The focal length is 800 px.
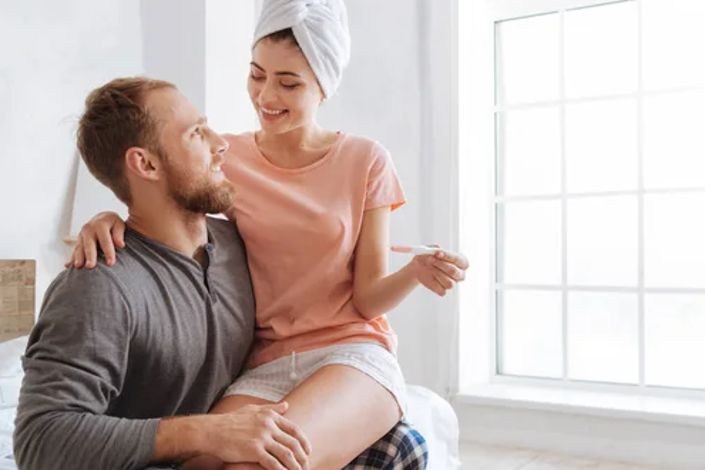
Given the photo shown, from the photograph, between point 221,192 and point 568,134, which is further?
point 568,134

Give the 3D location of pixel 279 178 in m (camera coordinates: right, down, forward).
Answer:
(-0.14, -0.11, 1.55)

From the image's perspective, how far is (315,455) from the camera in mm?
1221

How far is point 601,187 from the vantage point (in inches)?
129

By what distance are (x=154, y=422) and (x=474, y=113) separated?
101 inches

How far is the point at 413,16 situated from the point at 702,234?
4.82 ft

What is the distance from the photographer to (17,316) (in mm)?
2858

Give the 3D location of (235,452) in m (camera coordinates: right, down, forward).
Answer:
(-0.16, 0.30, 1.10)

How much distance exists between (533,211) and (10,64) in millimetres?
2147

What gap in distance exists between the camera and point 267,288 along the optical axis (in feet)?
4.91

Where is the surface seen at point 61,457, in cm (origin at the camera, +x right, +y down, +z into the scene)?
(-38, 29, 105)

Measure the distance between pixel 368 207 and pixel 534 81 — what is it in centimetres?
216

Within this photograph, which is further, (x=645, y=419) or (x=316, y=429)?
(x=645, y=419)

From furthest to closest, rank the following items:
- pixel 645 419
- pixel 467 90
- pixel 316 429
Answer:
pixel 467 90 > pixel 645 419 > pixel 316 429

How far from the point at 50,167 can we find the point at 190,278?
1995 millimetres

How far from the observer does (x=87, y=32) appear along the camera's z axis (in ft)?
10.7

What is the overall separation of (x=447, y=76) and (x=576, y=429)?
149 cm

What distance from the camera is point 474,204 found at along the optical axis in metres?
3.39

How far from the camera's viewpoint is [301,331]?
1450mm

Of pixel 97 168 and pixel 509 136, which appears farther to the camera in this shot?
pixel 509 136

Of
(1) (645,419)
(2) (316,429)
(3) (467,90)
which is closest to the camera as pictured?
(2) (316,429)

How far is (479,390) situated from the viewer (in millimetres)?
3274

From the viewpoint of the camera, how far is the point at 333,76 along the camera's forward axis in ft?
5.25
